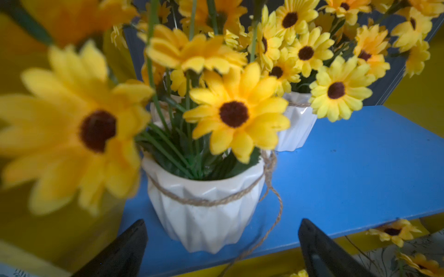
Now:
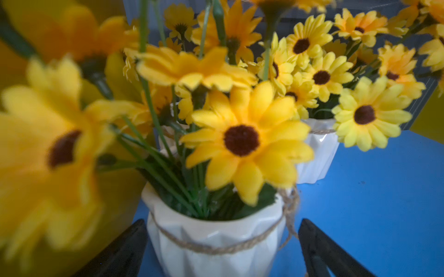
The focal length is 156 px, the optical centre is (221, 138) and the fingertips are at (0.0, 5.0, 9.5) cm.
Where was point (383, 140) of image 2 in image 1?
[348, 113]
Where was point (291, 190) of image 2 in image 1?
[270, 153]
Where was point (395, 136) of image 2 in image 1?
[357, 109]
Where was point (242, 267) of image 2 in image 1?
[232, 214]
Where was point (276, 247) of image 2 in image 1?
[258, 197]
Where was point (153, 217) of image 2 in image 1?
[154, 183]
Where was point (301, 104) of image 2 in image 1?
[286, 79]
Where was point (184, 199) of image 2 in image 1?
[182, 166]
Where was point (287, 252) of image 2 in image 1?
[265, 203]
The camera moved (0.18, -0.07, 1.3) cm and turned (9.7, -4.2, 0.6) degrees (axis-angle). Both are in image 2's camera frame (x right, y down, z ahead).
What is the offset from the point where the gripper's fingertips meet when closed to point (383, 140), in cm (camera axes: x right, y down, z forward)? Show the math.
Same point in image 1: (348, 113)
Lens distortion: small
Without the rotation = (348, 113) rotated by (-9.7, 4.2, -0.6) degrees = (366, 137)
Parallax in x = 366 - 383 = -17 px
Pixels from centre = 366 - 221 = 145 px
Depth = (focal length * move right - pixels from centre * move ahead) / parallax = (156 * 0.18 - 145 * 1.3) / (-17) = (28.08 - 188.5) / (-17) = -160.42 / (-17) = 9.4 cm
Right of the camera = (x - centre x) * depth / focal length = (383 - 221) * 9.4 / 156 = 9.8 cm
Down from the camera = (y - centre y) * depth / focal length = (140 - 138) * 9.4 / 156 = 0.1 cm
Offset = (right, down, depth) - fingertips = (9.8, 0.1, 9.4) - (0.0, 5.0, 9.5) = (9.8, -4.9, -0.1) cm
Between the fingers? no
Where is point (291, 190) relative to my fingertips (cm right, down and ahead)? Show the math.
Same point in image 1: (270, 153)
Lens distortion: small
Without the rotation = (270, 153) rotated by (-9.7, 4.2, -0.6) degrees = (285, 181)
Parallax in y = 181 - 190 = -9 px, too small to triangulate
Estimated depth: about 8.6 cm
Right of the camera: about 3.9 cm
Down from the camera: about 2.7 cm
Offset = (right, down, depth) - fingertips = (3.9, 2.7, 8.6) - (0.0, 5.0, 9.5) = (3.9, -2.3, -0.9) cm
Between the fingers? no
